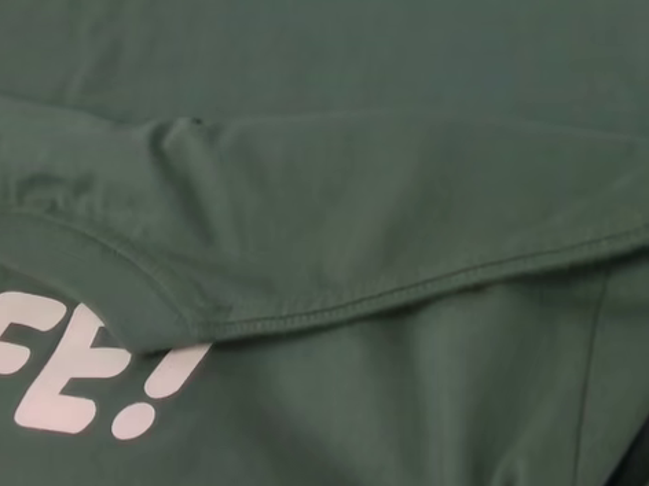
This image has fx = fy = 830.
Q: From this vantage point, how far off is the shirt at 347,62 (cm)? Number only.
A: 34.8
Q: By what amount is pixel 371,89 deeper than pixel 340,482 (cm)? Number only.
A: 9.9
Q: Would pixel 62,397 be farther from the viewpoint than pixel 459,441? Return a boolean.
A: True
